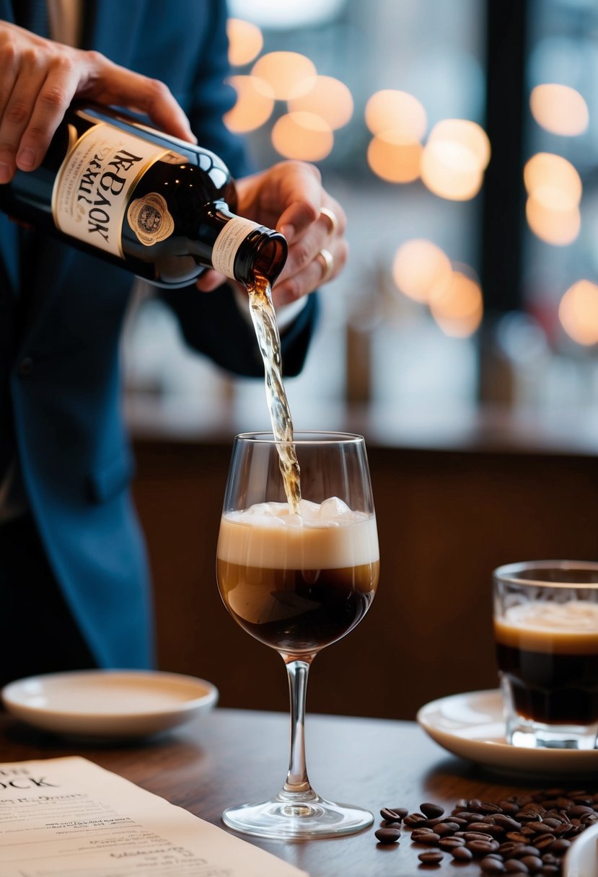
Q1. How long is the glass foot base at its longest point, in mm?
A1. 74 mm

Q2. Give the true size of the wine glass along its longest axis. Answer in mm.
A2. 201 mm

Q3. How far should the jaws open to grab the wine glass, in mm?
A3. 77 mm

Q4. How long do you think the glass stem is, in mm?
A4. 67 mm

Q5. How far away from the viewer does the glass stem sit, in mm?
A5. 876 mm

